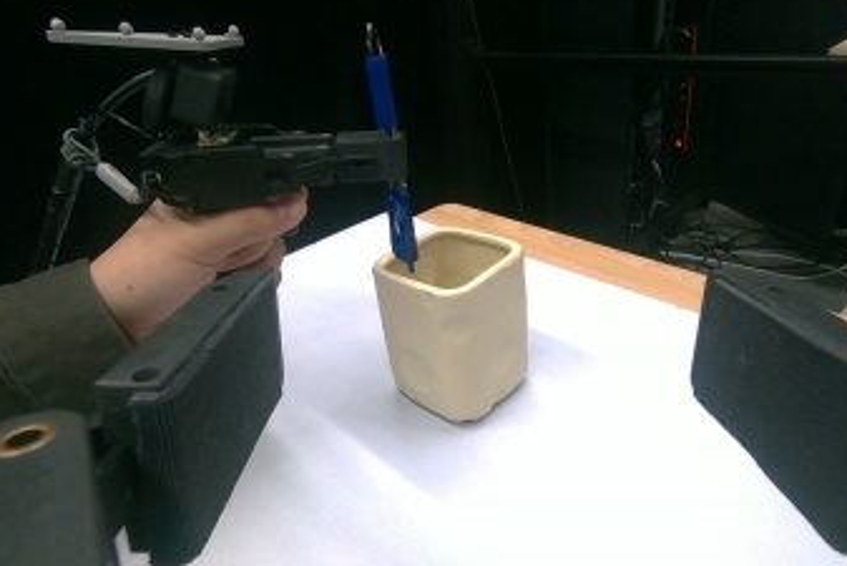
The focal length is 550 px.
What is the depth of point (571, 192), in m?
1.75
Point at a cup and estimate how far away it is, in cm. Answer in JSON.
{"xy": [451, 305], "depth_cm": 32.2}
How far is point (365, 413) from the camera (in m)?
0.40
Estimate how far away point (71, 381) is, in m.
0.28
